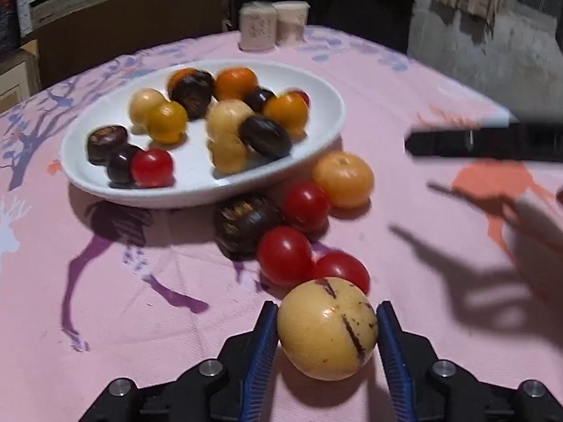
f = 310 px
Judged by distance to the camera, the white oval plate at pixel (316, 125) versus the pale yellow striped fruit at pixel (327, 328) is farther.
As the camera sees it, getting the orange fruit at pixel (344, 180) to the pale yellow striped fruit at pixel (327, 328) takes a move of 0.011 metres to the left, 0.065 metres down and 0.091 metres back.
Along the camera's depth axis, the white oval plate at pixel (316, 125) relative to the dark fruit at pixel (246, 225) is farther.
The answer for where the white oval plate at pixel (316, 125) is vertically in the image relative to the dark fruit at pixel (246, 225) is up.
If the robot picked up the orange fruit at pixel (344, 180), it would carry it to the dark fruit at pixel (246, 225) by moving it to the left in the frame.
